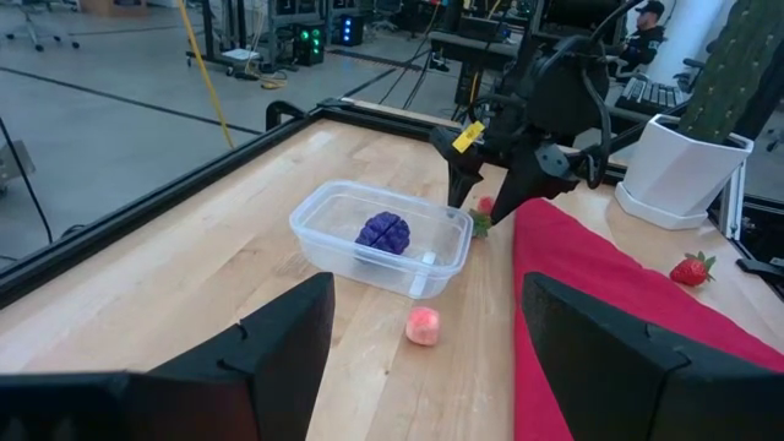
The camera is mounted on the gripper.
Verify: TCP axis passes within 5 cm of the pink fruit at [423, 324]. No
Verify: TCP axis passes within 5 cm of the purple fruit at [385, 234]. No
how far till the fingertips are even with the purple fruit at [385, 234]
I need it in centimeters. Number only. 27.4
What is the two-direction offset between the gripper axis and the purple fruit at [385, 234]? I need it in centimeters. left 2.1, down 9.0
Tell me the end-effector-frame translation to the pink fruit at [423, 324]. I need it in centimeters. right 1.2, down 13.3, forward 18.2
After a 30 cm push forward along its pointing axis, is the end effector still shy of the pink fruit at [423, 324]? No
